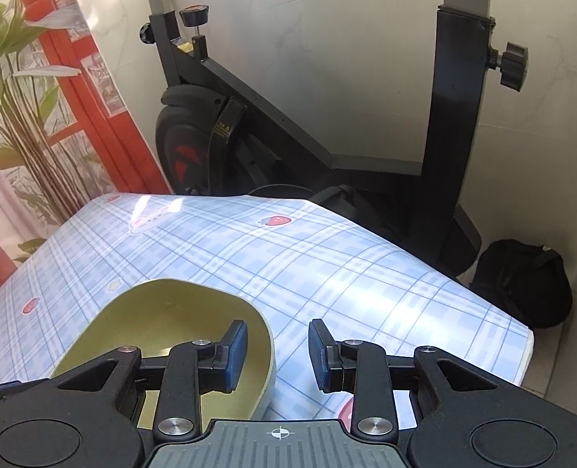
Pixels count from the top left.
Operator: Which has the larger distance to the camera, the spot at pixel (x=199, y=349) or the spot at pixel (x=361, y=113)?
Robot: the spot at pixel (x=361, y=113)
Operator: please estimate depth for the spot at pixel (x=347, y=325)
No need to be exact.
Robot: 19 cm
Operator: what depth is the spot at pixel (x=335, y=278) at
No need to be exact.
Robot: 22 cm
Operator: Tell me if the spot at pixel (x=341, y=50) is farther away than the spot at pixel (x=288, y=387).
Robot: yes
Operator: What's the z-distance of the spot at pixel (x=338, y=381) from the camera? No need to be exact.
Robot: 9 cm
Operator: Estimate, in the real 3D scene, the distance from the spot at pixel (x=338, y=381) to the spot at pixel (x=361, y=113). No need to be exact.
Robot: 81 cm
